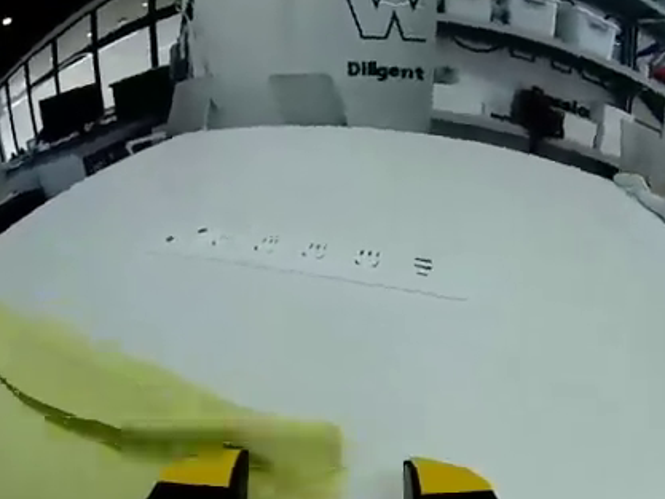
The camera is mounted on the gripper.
i need the depth for the spot at column 410, row 298
Roughly is fine.
Answer:
In this image, the depth of the spot at column 410, row 298 is roughly 0.21m.
is the spot at column 219, row 230 more distant from the lens than the spot at column 171, row 136
True or false?
Answer:
false
In this image, is the spot at column 260, row 133 over 0.5m away from the camera? True or false?
Answer:
true
What's the 3D distance the big white rounded wall near column 300, row 34 to the spot at column 219, row 230? Roughly is fine.
Answer:
Going straight from the big white rounded wall near column 300, row 34 to the spot at column 219, row 230 covers 2.33m.
How far away from the viewer does the big white rounded wall near column 300, row 34 sit? Roughly is fine.
Answer:
The big white rounded wall near column 300, row 34 sits 2.05m from the camera.
Which one is less deep in the scene, the spot at column 396, row 136 or the spot at column 85, row 418?
Answer:
Out of the spot at column 396, row 136 and the spot at column 85, row 418, closest to the camera is the spot at column 85, row 418.
Work out how far the spot at column 85, row 418 is from the spot at column 410, row 298. Roughly is fine.
Answer:
A straight line from the spot at column 85, row 418 to the spot at column 410, row 298 would be 0.21m long.
